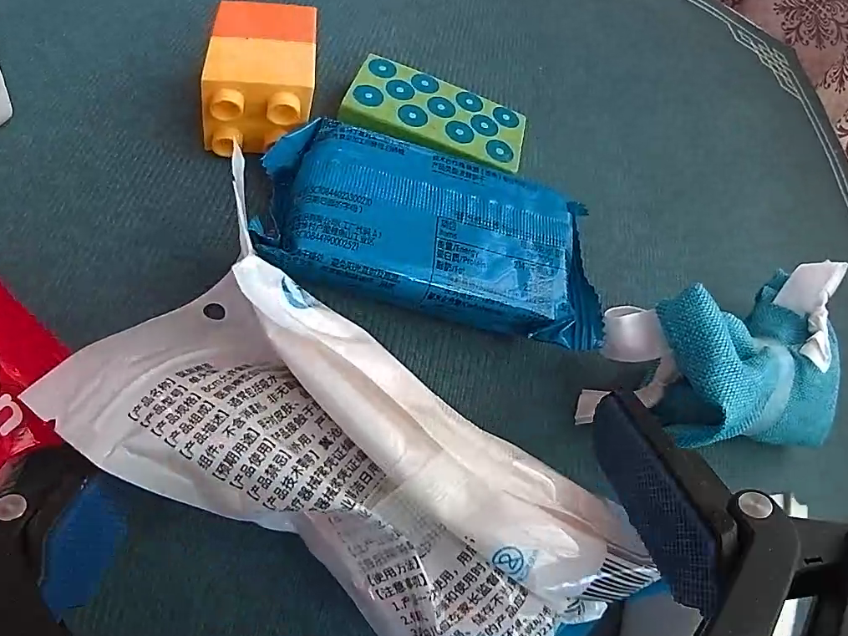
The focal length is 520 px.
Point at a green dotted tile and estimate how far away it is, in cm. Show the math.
Position in the image: (435, 114)
Edges: (348, 85), (524, 139)
Size in pixels = √((524 − 348)² + (139 − 85)²) = 184 px
Actual size ≈ 6.1 cm
Depth = focal length × actual size ÷ size in pixels = 520 × 6.1 ÷ 184 = 17.2 cm
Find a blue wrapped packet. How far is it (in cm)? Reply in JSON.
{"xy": [424, 235], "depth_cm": 13.0}
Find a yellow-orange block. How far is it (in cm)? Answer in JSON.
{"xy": [261, 76], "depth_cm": 13.3}
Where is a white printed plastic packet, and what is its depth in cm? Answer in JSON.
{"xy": [382, 495], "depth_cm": 8.1}
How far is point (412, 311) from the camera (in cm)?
14.3
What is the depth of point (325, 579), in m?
0.102
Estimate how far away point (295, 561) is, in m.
0.103
